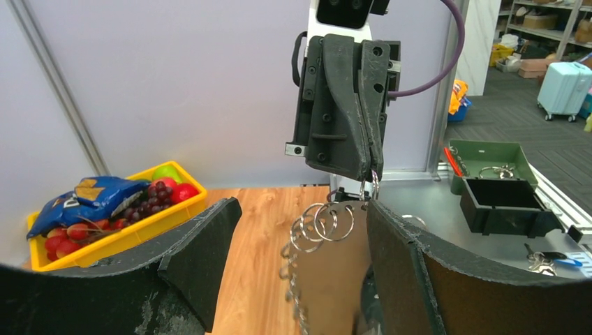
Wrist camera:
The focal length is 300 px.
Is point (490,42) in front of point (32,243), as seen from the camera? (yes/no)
No
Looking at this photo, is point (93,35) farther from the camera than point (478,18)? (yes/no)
No
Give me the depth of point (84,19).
73.3 cm
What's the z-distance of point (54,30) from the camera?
74.7 cm
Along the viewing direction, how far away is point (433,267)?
7.7 cm
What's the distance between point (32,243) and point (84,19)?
53.8 cm
